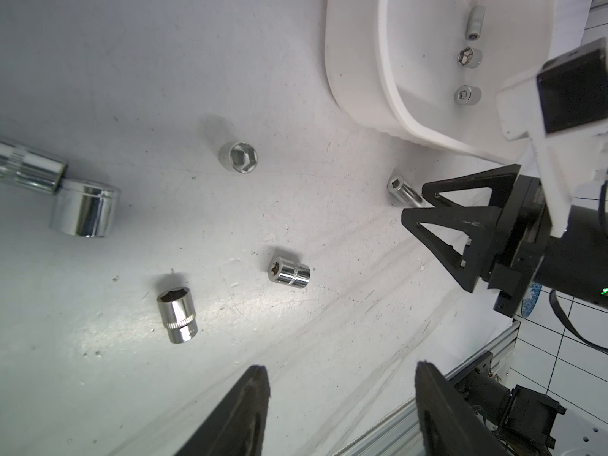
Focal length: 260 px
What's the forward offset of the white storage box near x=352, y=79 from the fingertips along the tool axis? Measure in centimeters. approximately 11.0 centimeters
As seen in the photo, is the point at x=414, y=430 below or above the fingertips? below
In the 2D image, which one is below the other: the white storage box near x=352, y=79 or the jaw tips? the jaw tips
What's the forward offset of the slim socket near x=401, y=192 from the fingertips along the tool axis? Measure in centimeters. approximately 17.0 centimeters
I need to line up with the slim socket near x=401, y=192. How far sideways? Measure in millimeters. right 67 millimeters
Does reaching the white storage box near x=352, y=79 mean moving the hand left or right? right
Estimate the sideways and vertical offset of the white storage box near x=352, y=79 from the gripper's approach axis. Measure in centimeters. right 1.2 centimeters / up 9.3 centimeters
